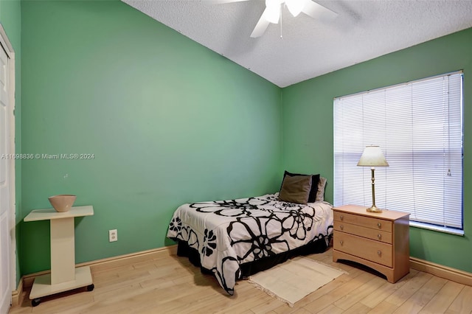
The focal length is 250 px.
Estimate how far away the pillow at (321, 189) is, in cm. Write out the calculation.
Edges: (323, 177), (319, 201)
Real size: about 33.8 cm
Size in pixels = sqrt((323 - 319)^2 + (201 - 177)^2) = 24 px
Distance from the camera = focal length * real size / size in pixels = 250 * 33.8 / 24 = 352.1 cm
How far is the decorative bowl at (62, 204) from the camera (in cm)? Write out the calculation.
Edges: (48, 199), (76, 198)
Real size: about 23.5 cm
Size in pixels = sqrt((76 - 48)^2 + (199 - 198)^2) = 28 px
Distance from the camera = focal length * real size / size in pixels = 250 * 23.5 / 28 = 209.8 cm
